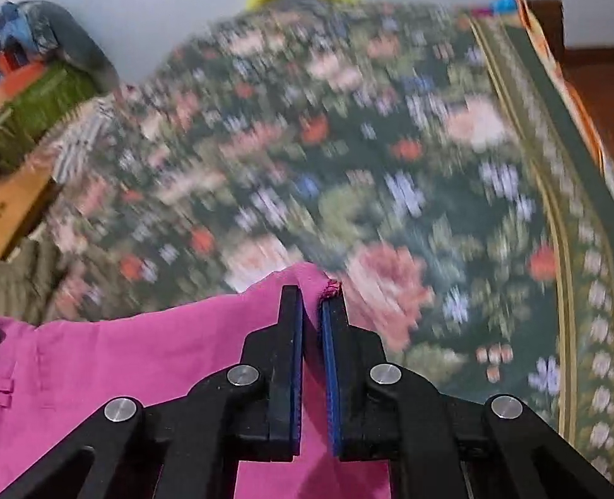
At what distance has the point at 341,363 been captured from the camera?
0.09 metres

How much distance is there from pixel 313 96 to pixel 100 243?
0.796 ft

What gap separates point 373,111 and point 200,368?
0.24 m

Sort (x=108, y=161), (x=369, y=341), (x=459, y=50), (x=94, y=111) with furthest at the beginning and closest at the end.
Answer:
(x=94, y=111), (x=108, y=161), (x=459, y=50), (x=369, y=341)

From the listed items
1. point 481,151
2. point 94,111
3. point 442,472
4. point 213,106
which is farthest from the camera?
point 94,111

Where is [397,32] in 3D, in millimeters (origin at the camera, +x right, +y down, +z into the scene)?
(102, -236, 373)

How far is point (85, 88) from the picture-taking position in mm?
1441

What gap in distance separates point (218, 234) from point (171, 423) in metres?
0.19

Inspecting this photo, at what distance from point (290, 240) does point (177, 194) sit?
0.477 ft

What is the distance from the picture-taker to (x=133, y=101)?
0.57 meters

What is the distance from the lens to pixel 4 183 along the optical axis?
82.7cm

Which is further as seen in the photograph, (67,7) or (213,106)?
(67,7)

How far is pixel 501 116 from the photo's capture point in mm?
253

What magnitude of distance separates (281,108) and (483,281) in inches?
10.84

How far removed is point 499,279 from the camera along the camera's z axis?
0.642 ft

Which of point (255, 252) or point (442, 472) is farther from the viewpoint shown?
point (255, 252)

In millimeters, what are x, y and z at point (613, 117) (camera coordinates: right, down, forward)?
(983, -386, 902)

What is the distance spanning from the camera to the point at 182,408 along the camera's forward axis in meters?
0.07

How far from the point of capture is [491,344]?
18.6cm

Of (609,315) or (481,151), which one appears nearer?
(609,315)

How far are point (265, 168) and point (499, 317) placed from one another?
7.71 inches

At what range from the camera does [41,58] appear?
3.967 ft

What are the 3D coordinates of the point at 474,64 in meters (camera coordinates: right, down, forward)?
(0.153, -0.164, 0.300)
